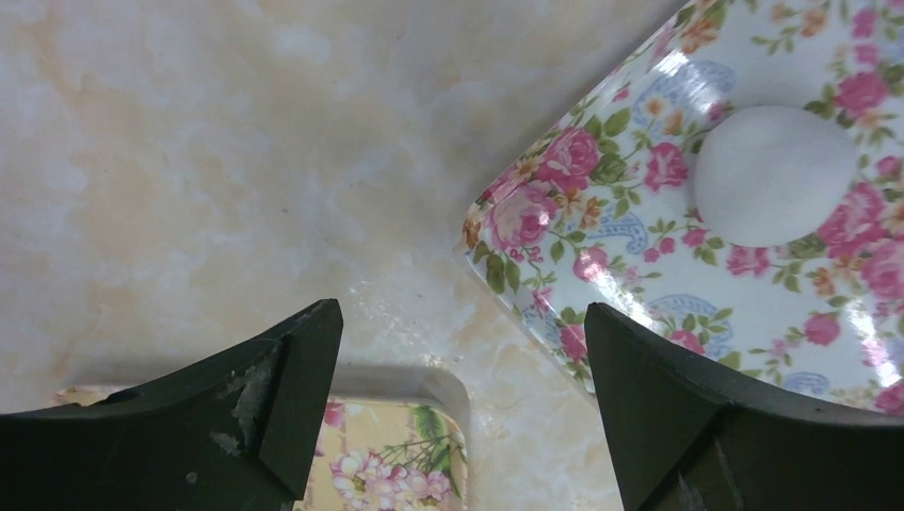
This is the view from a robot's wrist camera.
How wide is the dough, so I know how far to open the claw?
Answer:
Around 0.053 m
